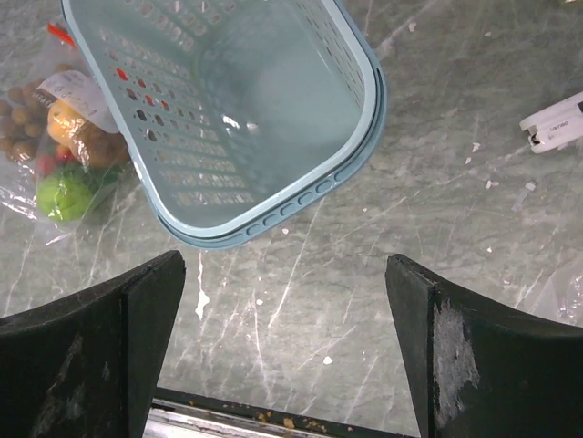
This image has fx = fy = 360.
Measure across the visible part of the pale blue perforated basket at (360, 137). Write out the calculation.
Actual size ≈ 20.1 cm
Edges: (123, 135), (356, 25)
Apparent size = √((356 − 123)² + (135 − 25)²) = 258 px
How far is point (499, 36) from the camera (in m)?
0.361
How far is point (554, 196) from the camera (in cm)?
35.0
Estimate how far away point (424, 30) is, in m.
0.382
